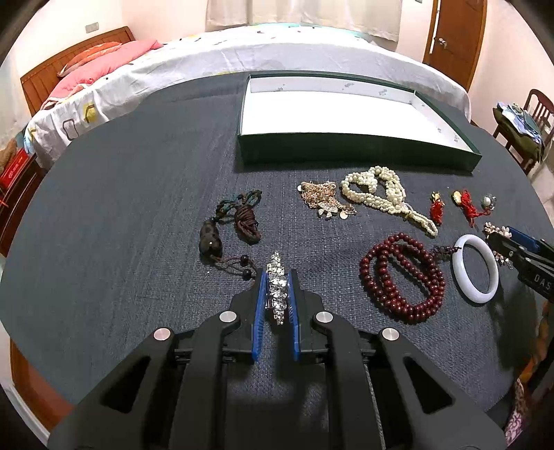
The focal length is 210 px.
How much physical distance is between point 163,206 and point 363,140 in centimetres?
19.9

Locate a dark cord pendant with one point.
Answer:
(211, 239)

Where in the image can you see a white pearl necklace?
(384, 193)

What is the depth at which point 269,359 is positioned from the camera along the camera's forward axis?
0.359ft

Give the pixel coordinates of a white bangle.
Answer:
(476,268)

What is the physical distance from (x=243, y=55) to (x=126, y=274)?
0.59 m

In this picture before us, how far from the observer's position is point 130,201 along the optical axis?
0.18 metres

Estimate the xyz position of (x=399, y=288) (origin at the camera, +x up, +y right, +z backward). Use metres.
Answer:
(-0.047, 0.089, -0.133)

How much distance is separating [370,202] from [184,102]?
35.7 cm

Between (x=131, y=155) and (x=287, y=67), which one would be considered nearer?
(x=131, y=155)

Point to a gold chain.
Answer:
(321, 199)

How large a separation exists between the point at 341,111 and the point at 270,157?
6.42 inches

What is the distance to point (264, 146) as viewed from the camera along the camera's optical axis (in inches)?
7.42

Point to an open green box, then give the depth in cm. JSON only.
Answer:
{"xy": [346, 152], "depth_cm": 19.7}

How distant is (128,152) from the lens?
0.24 meters

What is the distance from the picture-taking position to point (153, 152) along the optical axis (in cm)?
23.1

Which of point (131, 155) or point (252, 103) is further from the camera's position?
point (252, 103)

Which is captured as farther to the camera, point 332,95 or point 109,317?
point 332,95

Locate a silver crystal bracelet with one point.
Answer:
[277, 289]

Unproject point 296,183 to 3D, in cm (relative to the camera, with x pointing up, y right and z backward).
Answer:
(3.6, 1.7, -19.0)

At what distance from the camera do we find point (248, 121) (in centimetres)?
25.3

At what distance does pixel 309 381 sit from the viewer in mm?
101

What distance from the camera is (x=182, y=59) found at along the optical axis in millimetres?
440
